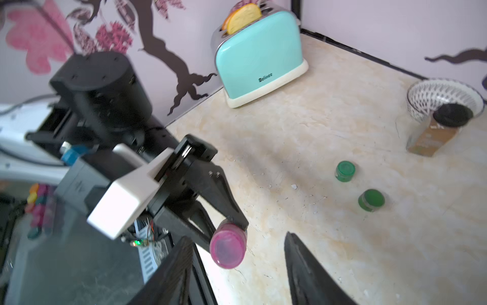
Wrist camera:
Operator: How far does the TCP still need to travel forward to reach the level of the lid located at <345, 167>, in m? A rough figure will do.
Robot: 0.24
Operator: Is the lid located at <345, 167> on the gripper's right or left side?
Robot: right
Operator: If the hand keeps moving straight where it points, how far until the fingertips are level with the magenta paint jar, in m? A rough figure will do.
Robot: 0.04
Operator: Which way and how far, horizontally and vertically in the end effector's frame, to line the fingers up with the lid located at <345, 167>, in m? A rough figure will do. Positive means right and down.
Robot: [0.23, 0.11]
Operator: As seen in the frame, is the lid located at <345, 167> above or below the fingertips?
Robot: above
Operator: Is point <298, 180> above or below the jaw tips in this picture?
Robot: above
